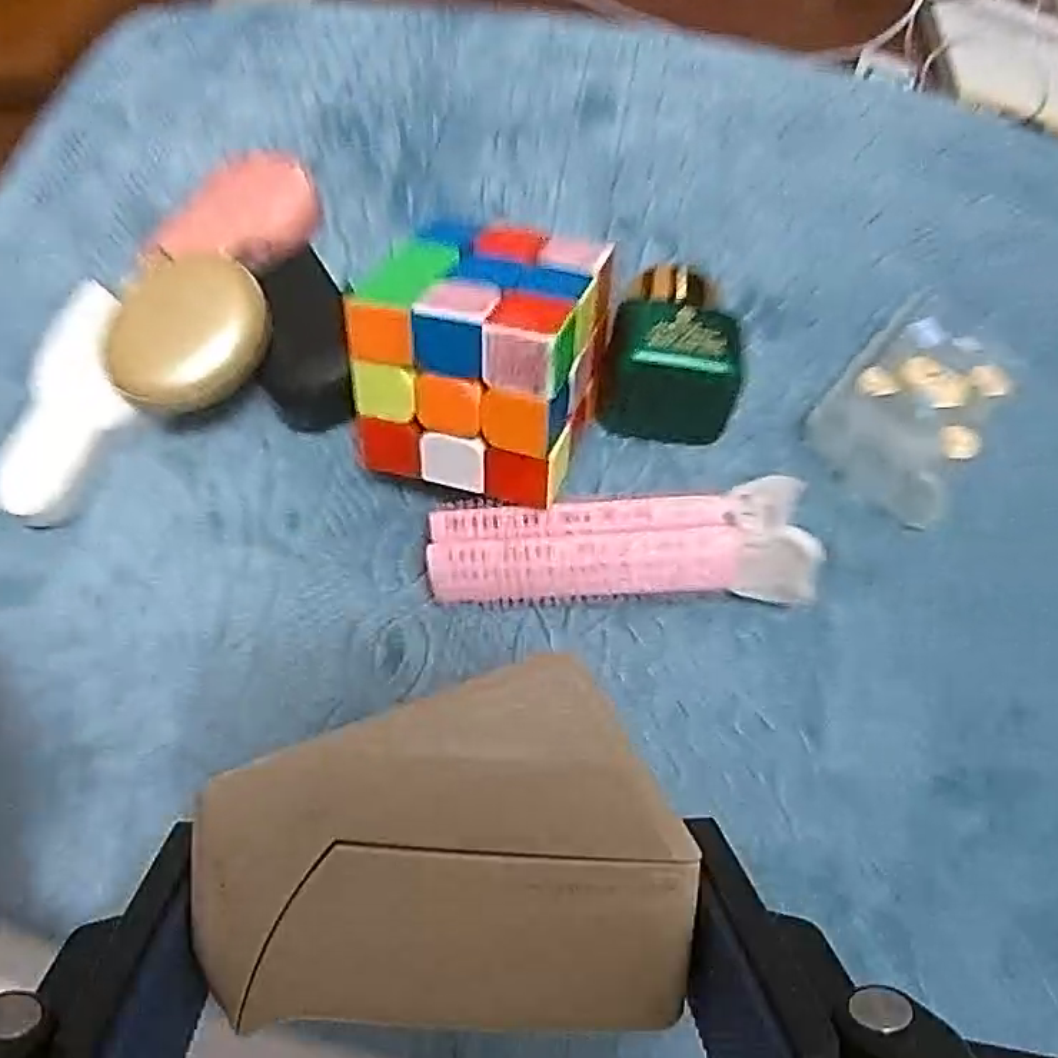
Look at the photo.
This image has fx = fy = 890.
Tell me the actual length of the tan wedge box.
approx. 5.8 cm

